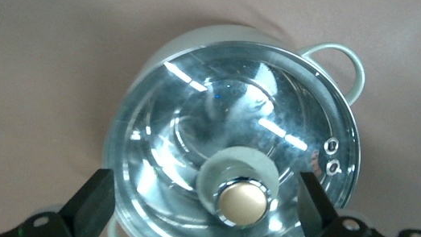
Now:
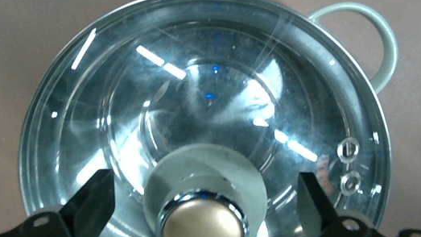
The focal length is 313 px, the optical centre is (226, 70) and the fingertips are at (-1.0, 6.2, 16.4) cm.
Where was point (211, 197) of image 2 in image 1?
[245, 180]
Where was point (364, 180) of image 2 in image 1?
[342, 164]
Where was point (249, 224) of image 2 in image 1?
[271, 195]
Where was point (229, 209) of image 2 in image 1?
[257, 187]
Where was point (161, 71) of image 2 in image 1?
[188, 87]
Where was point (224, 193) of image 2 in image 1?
[253, 177]
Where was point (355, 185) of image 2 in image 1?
[336, 168]
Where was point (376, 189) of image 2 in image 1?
[351, 168]
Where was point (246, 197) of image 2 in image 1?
[266, 179]
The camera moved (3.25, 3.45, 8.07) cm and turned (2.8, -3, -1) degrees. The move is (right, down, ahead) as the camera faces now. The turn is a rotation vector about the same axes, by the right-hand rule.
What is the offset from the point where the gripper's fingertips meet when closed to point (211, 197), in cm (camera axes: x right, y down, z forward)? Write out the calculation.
Same point in image 1: (245, 180)
Lens distortion: small
With the camera's turn undone = (245, 180) rotated by (-2.8, 3, 1) degrees = (260, 199)
Shift in x = 260 - 211 = 49 px
Pixels from centre = 260 - 226 = 34 px
Depth = (focal length × move right - pixels from centre × move ahead) / shift = (313 × 3.25 - 34 × 8.07) / 49 = (1017.25 - 274.38) / 49 = 742.87 / 49 = 15.2 cm
Right of the camera = (x - centre x) × depth / focal length = (211 - 226) × 15.2 / 313 = -0.7 cm
Down from the camera = (y - centre y) × depth / focal length = (197 - 70) × 15.2 / 313 = 6.2 cm
From the fingertips = (right, down, depth) - fingertips = (-0.7, 6.2, 15.2) - (-1.0, 6.2, 16.4) = (0.3, 0.0, -1.2) cm
Would the fingertips close on that exact spot? yes
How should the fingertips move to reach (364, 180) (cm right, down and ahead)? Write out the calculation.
Same point in image 1: (342, 164)
Lens distortion: small
With the camera's turn undone = (342, 164) rotated by (-2.8, 3, 1) degrees = (361, 185)
Shift in y = 185 - 180 = 5 px, too small to triangulate
Estimated depth ≈ 18.8 cm
Right of the camera = (x - centre x) × depth / focal length = (364 - 226) × 18.8 / 313 = 8.3 cm
Down from the camera = (y - centre y) × depth / focal length = (180 - 70) × 18.8 / 313 = 6.6 cm
From the fingertips = (right, down, depth) - fingertips = (8.3, 6.6, 18.8) - (-1.0, 6.2, 16.4) = (9.3, 0.4, 2.4) cm
Would the fingertips close on that exact spot? no
